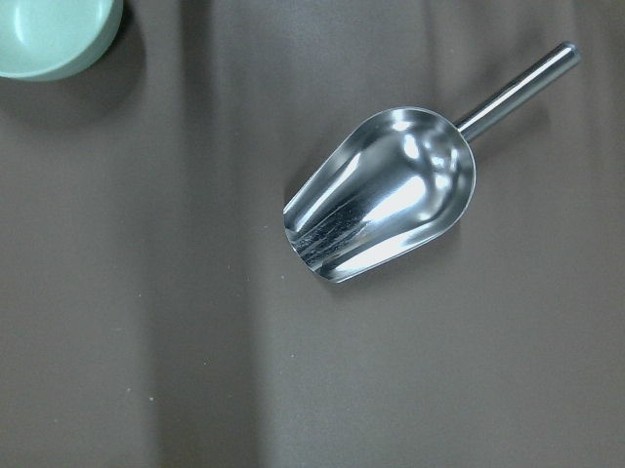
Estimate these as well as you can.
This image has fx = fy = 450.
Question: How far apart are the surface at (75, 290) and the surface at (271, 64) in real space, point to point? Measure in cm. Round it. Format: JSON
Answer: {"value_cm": 24}

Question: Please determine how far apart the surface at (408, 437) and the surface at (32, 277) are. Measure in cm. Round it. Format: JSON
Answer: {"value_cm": 33}

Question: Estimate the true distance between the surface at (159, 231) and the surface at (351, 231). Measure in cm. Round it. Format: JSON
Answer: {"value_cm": 15}

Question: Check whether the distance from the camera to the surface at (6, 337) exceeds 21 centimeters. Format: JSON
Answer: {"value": true}

